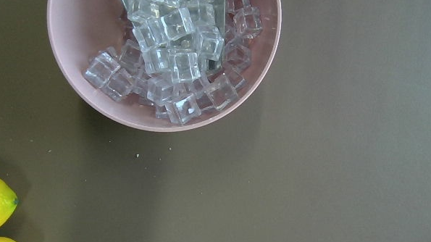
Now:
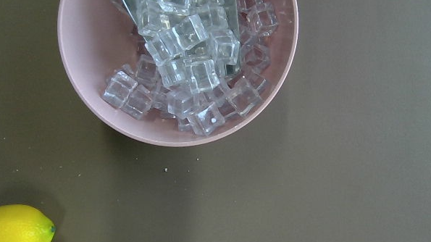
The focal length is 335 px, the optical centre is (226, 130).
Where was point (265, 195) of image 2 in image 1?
[231, 190]
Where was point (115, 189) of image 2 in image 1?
[84, 169]
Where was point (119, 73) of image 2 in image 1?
[103, 54]
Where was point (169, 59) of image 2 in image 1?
[155, 46]
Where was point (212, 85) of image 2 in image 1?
[193, 77]
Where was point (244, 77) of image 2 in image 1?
[224, 74]
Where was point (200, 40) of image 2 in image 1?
[186, 32]
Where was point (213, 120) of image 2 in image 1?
[190, 111]
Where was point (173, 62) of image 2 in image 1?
[158, 50]
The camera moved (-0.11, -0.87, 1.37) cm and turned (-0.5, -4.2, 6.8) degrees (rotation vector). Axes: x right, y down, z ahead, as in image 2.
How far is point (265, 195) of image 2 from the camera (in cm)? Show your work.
In image 1: (231, 190)
Lens distortion: small
With the camera's turn undone = (231, 190) rotated by (0.5, 4.2, -6.8) degrees = (262, 185)
Shift in y = 185 - 195 = -10 px
Pixels from centre = 185 - 130 = 55 px
Depth = (focal length * move down - pixels from centre * move ahead) / shift = (335 * (-0.87) - 55 * 1.37) / (-10) = (-291.45 - 75.35) / (-10) = -366.8 / (-10) = 36.7 cm
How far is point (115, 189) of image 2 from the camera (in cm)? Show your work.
In image 1: (84, 169)
Lens distortion: small
With the camera's turn undone = (84, 169) rotated by (0.5, 4.2, -6.8) degrees = (117, 180)
Shift in y = 180 - 189 = -9 px, too small to triangulate
Depth: about 37.5 cm
